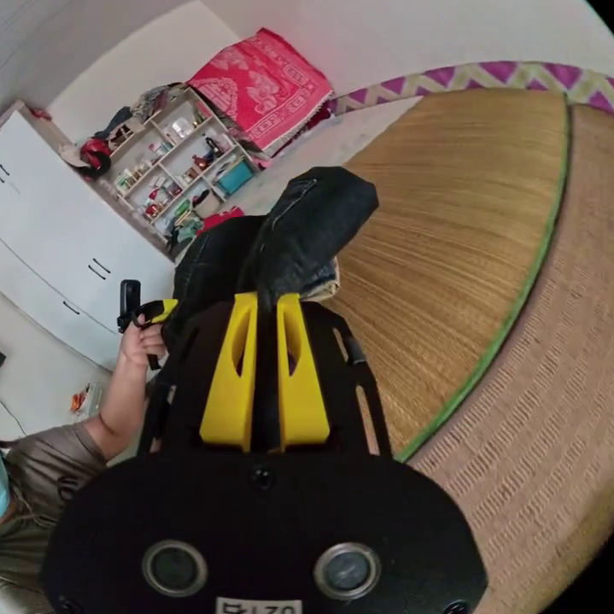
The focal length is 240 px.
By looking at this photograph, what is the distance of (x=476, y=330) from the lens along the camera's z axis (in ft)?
1.414

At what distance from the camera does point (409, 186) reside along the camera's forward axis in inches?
31.87

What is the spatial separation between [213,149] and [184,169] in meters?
0.445

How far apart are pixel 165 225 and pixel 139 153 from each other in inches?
39.07

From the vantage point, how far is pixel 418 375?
44.6cm

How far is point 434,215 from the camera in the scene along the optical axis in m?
0.661

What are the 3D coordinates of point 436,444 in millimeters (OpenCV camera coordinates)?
(232, 236, 356)

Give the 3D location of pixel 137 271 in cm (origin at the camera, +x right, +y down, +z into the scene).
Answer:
(-172.2, -35.9, 207.1)

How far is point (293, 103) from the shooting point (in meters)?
2.115

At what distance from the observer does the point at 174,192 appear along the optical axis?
8.124 feet

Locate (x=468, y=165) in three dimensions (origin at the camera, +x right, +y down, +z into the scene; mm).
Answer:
(608, -492, 691)

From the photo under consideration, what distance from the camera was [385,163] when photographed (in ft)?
3.321

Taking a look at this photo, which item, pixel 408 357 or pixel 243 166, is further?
pixel 243 166

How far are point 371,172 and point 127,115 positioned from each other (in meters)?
2.887

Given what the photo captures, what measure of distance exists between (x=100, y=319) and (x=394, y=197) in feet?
9.292

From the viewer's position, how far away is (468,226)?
56.9 centimetres

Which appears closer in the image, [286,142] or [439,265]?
[439,265]

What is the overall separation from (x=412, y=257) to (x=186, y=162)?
2.978 metres

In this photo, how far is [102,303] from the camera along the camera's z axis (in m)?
1.940

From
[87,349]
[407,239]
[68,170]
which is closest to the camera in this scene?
[407,239]

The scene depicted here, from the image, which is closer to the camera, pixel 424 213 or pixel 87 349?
pixel 424 213

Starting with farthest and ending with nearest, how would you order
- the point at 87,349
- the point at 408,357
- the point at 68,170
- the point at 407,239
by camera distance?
the point at 87,349
the point at 68,170
the point at 407,239
the point at 408,357

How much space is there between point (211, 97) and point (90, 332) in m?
2.937
